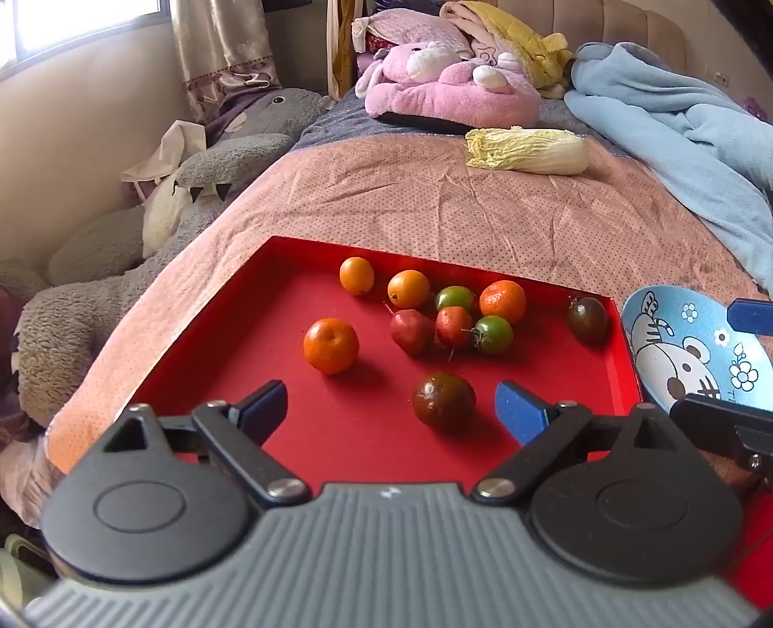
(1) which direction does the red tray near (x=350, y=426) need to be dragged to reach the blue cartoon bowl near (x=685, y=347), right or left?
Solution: right
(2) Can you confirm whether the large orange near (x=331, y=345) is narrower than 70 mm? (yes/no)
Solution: yes
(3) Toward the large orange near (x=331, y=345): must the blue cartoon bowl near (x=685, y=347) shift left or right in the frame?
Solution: left
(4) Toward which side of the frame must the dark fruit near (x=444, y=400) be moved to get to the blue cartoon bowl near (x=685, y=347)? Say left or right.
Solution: right
